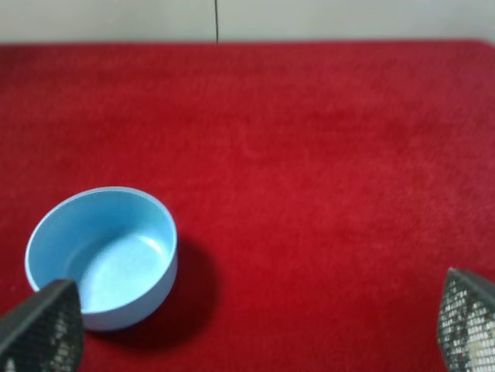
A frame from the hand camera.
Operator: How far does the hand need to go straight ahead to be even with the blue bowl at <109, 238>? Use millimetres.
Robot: 281 millimetres
